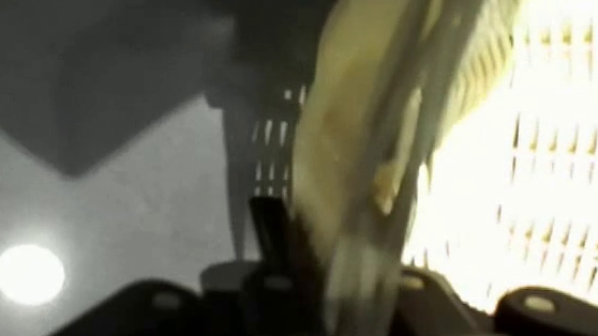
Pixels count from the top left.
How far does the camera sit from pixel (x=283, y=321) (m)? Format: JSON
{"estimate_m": 0.12}
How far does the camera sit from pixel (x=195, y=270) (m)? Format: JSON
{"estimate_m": 0.27}
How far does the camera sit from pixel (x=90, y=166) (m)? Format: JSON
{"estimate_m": 0.25}
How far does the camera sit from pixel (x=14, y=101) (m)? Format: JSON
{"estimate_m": 0.24}
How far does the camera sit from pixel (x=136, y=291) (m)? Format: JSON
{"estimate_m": 0.12}
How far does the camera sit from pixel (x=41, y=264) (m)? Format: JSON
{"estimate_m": 0.27}
